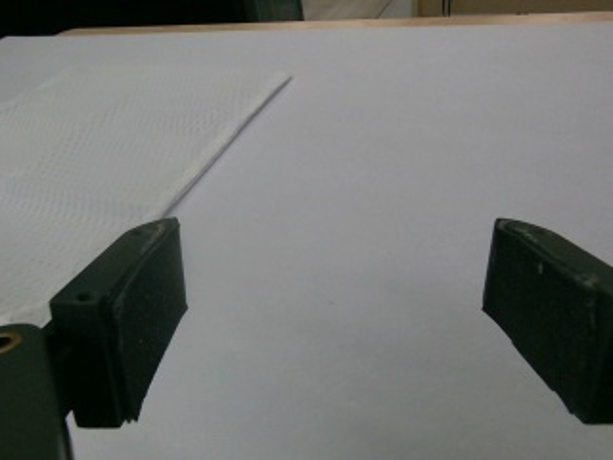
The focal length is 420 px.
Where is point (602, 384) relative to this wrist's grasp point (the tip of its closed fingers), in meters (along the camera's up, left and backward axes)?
(-0.020, -0.040, 0.043)

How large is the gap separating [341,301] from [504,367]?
69 mm

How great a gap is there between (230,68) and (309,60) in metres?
0.080

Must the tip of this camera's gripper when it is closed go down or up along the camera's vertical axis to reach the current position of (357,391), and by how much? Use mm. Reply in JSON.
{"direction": "down", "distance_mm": 54}

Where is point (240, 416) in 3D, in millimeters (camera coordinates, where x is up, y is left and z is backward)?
(-70, 25, -155)

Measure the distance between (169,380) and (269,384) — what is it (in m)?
0.043

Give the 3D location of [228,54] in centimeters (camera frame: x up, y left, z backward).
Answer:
(18.7, 8.3, -44.4)

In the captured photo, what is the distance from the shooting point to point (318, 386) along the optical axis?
15.9 centimetres

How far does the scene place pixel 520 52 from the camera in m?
0.338

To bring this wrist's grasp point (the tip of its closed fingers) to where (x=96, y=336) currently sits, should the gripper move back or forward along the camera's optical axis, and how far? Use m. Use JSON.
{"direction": "back", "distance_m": 0.045}

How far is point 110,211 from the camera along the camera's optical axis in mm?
263

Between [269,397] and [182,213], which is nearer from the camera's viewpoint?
[269,397]

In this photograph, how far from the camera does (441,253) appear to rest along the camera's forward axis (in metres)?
0.197

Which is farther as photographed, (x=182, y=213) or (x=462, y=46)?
(x=462, y=46)

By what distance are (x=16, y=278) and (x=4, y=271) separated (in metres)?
0.014

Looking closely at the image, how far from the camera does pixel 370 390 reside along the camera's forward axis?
0.154 metres

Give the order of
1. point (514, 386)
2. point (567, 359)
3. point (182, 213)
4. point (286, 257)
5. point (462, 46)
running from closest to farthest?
1. point (567, 359)
2. point (514, 386)
3. point (286, 257)
4. point (182, 213)
5. point (462, 46)

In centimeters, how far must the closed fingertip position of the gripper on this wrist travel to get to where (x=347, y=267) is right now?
8.9

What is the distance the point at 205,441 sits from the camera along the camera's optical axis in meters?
0.150

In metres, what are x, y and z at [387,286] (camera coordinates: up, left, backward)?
(-0.025, -0.037, -0.187)

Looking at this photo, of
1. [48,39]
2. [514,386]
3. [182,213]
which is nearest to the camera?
[514,386]

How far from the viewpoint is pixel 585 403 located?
0.237 ft

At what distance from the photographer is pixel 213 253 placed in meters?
0.222

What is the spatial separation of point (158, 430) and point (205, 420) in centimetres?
1.8

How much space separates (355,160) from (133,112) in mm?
222

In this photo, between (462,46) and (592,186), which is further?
(462,46)

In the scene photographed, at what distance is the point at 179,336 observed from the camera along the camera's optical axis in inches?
7.32
